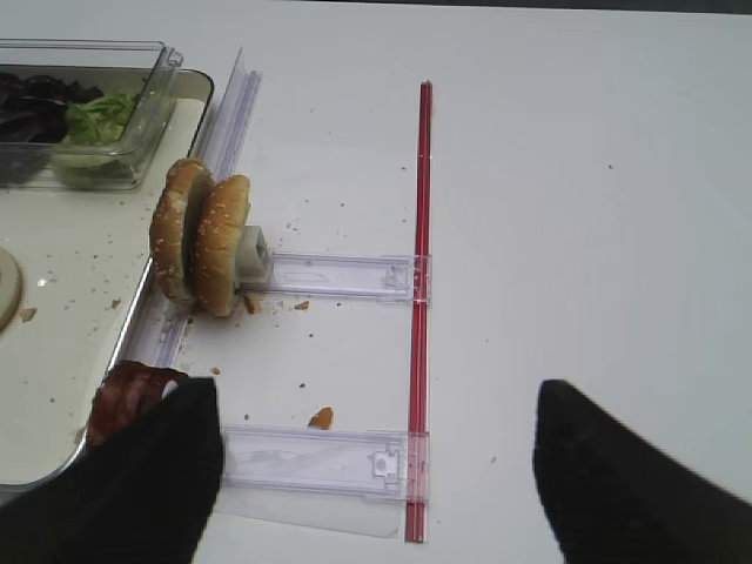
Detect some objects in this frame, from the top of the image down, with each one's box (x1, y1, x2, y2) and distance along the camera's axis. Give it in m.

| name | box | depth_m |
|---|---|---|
| clear plastic container | [0, 40, 182, 190] | 0.485 |
| clear plastic holder | [196, 48, 261, 180] | 0.492 |
| red strip | [405, 81, 432, 543] | 0.313 |
| green lettuce | [63, 94, 137, 146] | 0.484 |
| white cutting board | [0, 99, 206, 484] | 0.421 |
| round beige patty | [0, 247, 21, 330] | 0.400 |
| clear plastic holder | [240, 253, 431, 303] | 0.412 |
| dark red meat piece | [86, 361, 188, 450] | 0.296 |
| clear plastic holder | [223, 427, 428, 503] | 0.333 |

